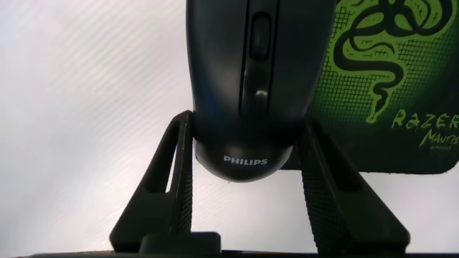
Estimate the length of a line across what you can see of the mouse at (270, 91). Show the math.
Real size ≈ 5.3 cm
Edges: (192, 91), (314, 91)
Size in the image = 314 - 192 = 122 px
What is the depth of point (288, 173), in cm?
23.0
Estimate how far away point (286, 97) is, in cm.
9.7
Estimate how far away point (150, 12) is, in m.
0.163
